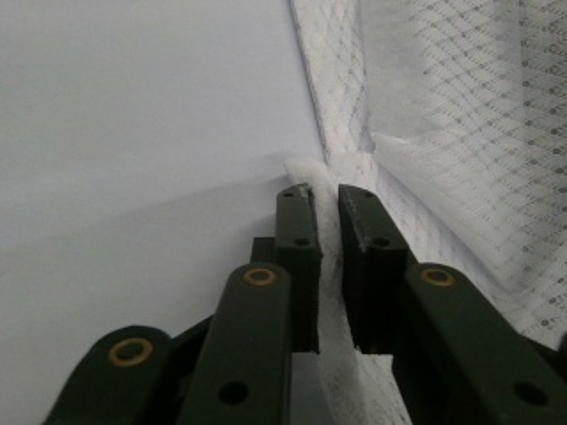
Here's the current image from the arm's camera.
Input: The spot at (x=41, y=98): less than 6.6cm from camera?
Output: Nope.
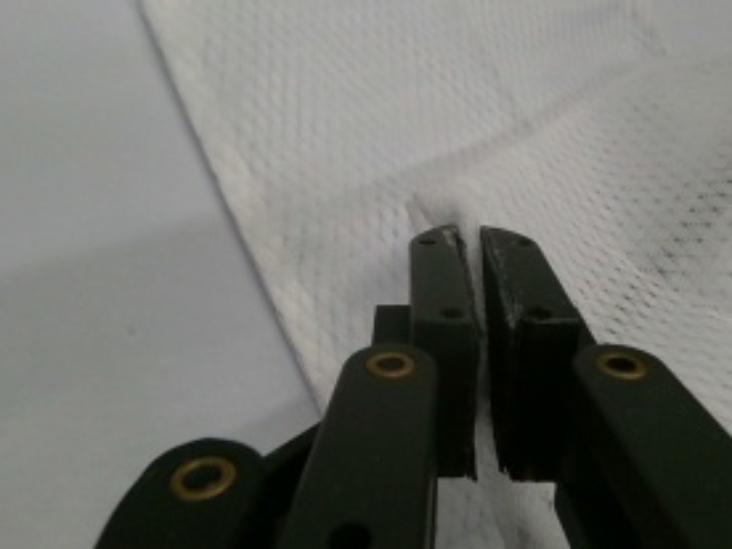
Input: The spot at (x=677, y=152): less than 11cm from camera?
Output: Nope.
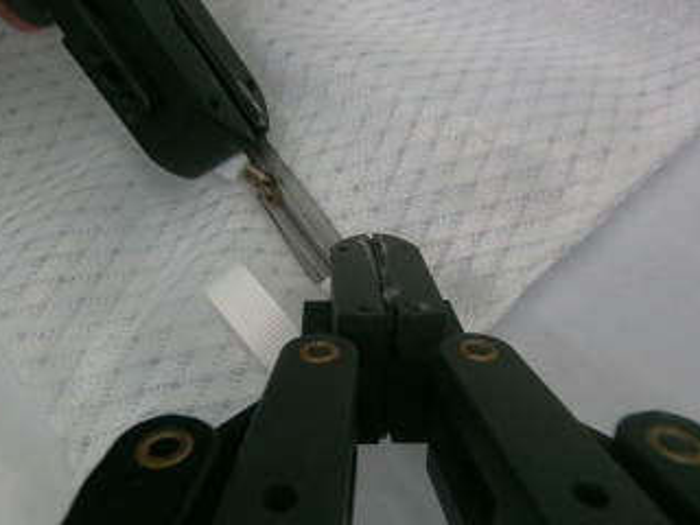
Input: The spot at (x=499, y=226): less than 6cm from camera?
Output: Nope.
